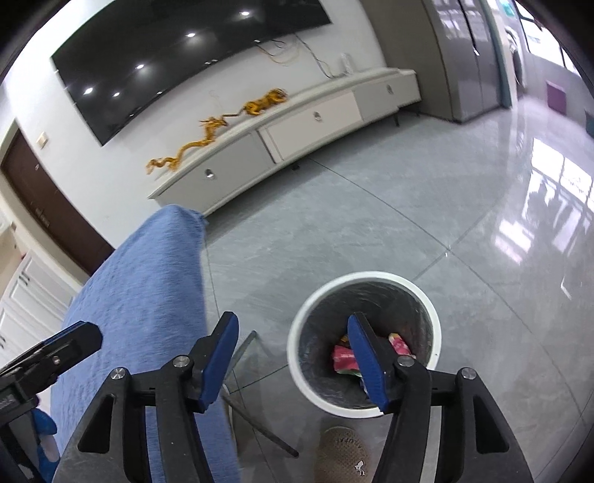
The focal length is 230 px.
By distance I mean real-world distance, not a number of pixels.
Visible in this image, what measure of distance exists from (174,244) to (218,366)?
0.302 metres

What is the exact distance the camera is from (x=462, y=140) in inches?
36.28

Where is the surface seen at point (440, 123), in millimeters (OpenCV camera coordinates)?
(995, -910, 1101)

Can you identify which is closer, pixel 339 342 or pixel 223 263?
pixel 339 342

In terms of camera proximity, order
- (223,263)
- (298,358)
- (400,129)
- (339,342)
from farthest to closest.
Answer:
(400,129) → (223,263) → (339,342) → (298,358)

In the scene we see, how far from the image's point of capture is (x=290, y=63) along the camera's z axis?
1.020 m

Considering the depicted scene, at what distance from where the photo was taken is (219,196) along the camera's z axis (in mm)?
1117

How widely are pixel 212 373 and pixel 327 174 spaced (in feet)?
3.930

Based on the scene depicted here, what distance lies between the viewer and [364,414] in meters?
0.246

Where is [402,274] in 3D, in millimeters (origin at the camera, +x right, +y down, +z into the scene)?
(337, 49, 644)

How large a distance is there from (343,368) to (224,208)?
118.7 centimetres

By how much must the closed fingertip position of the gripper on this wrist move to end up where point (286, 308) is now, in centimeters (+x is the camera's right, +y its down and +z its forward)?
(-2.5, 12.7, 61.5)

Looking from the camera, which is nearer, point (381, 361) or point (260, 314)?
point (381, 361)

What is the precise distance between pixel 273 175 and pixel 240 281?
764 millimetres

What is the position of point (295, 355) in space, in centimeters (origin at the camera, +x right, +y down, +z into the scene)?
(0.3, 15.9, 35.3)

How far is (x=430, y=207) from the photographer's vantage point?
2.461ft

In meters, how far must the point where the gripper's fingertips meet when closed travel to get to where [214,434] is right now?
0.148

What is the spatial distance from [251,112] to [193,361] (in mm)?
1277

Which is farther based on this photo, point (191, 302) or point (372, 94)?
point (372, 94)

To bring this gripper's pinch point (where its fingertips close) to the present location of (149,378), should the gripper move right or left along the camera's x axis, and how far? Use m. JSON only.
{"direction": "left", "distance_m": 0.057}

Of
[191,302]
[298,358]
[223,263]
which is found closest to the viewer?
[191,302]

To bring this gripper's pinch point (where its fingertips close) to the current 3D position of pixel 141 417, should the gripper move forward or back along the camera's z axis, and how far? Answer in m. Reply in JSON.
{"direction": "back", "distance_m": 0.073}

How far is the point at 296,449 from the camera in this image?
1.444ft

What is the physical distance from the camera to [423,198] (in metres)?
0.791

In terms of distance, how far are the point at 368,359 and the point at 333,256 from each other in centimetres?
72.5

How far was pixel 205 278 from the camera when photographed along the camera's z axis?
3.317ft

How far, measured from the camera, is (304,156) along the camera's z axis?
1.370m
